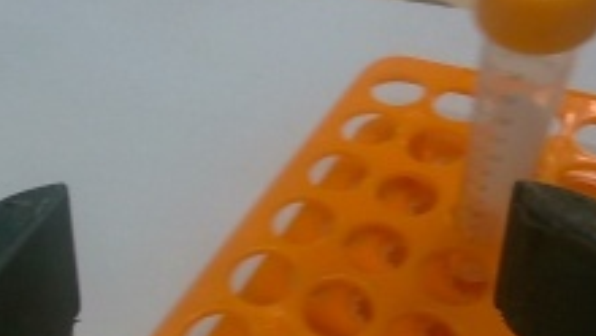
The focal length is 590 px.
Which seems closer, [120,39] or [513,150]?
[513,150]

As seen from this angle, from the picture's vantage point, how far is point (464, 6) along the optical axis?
1.222 feet

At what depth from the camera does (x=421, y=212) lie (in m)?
0.171

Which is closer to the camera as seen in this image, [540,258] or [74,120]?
[540,258]

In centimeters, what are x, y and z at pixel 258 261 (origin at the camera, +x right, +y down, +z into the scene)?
(-1.1, 2.7, 16.6)

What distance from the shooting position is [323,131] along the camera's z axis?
0.658 ft

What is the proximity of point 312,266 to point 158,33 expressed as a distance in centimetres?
23.2

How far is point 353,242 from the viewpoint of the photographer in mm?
166

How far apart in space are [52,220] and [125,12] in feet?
1.024

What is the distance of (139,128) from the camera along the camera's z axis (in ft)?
0.940

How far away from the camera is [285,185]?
0.183 metres

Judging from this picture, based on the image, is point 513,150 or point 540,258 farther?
point 513,150

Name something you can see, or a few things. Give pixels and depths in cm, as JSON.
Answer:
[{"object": "orange-capped tube", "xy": [526, 74], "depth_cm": 10.9}]

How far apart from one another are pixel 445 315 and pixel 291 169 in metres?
0.068

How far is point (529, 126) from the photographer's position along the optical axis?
121 millimetres

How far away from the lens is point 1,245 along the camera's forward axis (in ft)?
0.242

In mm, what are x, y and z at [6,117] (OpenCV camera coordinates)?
(-154, -27, 302)
